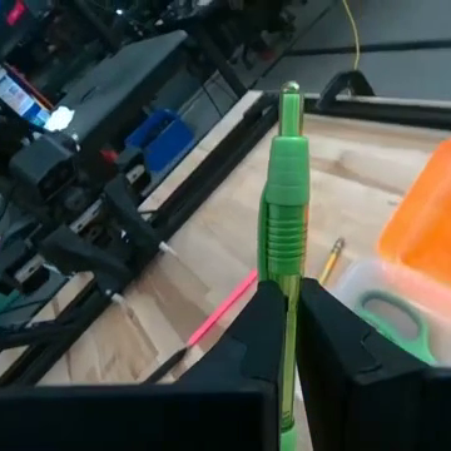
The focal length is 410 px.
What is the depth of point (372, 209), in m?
0.442
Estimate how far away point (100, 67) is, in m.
1.395
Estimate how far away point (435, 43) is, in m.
2.174
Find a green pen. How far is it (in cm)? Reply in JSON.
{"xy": [286, 163], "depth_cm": 9.6}
